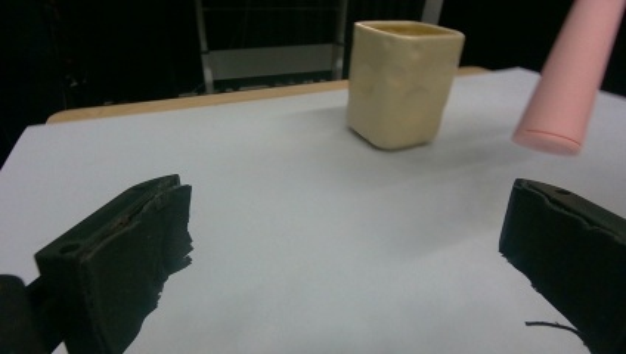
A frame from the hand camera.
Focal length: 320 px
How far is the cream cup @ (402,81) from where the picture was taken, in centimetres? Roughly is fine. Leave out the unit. 28
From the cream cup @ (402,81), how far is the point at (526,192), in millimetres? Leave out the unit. 221
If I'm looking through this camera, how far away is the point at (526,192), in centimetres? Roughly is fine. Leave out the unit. 8
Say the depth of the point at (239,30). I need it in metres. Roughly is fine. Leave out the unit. 1.62
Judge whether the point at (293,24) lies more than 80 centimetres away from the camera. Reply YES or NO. YES.
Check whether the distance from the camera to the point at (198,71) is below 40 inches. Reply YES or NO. NO.
